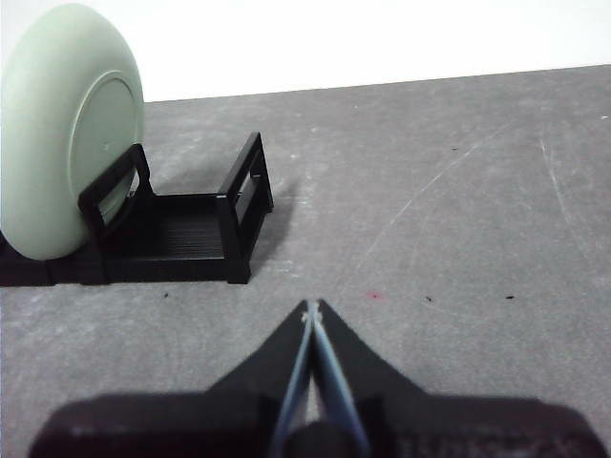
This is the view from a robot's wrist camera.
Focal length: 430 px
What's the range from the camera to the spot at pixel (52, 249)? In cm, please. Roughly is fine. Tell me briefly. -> The spot at pixel (52, 249) sits 32 centimetres from the camera.
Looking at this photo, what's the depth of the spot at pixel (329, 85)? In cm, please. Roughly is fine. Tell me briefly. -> The spot at pixel (329, 85) has a depth from the camera of 76 centimetres.
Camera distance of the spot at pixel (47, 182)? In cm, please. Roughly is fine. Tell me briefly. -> The spot at pixel (47, 182) appears at a camera distance of 28 centimetres.
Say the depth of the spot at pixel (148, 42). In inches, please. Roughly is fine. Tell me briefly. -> From the lens, the spot at pixel (148, 42) is about 29 inches away.
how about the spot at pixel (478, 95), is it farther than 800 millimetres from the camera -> No.
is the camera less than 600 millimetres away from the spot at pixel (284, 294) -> Yes.
